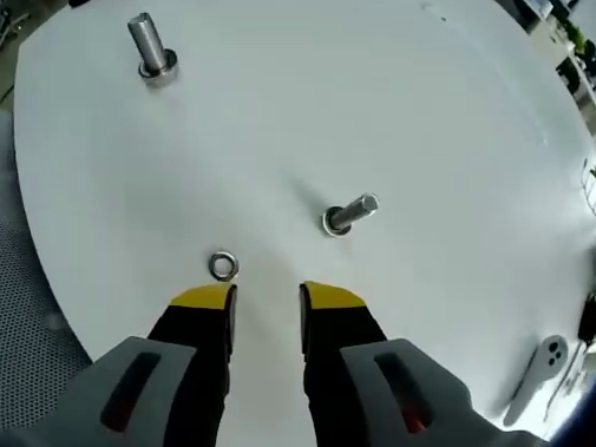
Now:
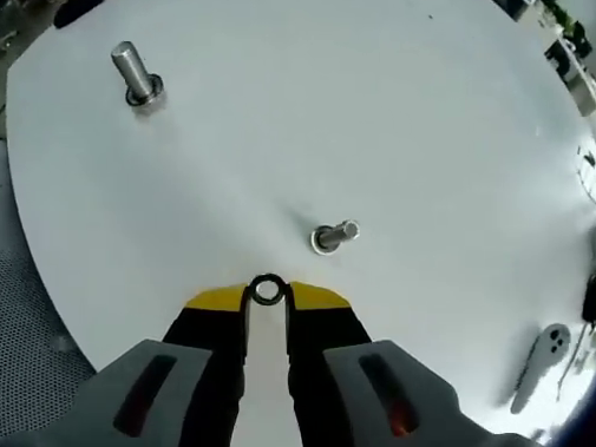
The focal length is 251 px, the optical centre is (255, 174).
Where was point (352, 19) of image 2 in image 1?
[368, 12]
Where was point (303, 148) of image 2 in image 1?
[317, 128]
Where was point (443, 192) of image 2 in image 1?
[454, 185]
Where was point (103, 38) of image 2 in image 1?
[117, 16]
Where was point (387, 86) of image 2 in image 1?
[402, 77]
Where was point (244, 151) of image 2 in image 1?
[257, 127]
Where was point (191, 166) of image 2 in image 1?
[201, 140]
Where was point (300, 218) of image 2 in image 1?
[310, 199]
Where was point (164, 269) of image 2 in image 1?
[164, 244]
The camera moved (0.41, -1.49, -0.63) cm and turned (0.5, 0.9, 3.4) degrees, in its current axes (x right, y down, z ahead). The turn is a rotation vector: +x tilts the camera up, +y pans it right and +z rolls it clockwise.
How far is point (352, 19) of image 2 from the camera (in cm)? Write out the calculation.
Same point in image 1: (368, 12)
Lens distortion: too large to triangulate
Depth ≈ 24.4 cm
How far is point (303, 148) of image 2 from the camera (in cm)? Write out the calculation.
Same point in image 1: (317, 128)
Lens distortion: small
With the camera's turn undone = (317, 128) rotated by (-0.5, -0.9, -3.4) degrees = (310, 127)
Disparity in y = 127 − 148 = -21 px
Pixels from centre = 127 − 174 = -47 px
Depth = (focal length × move down − pixels from centre × move ahead) ÷ disparity = (251 × (-1.49) − (-47) × (-0.63)) ÷ (-21) = (-373.99 − 29.61) ÷ (-21) = -403.6 ÷ (-21) = 19.2 cm
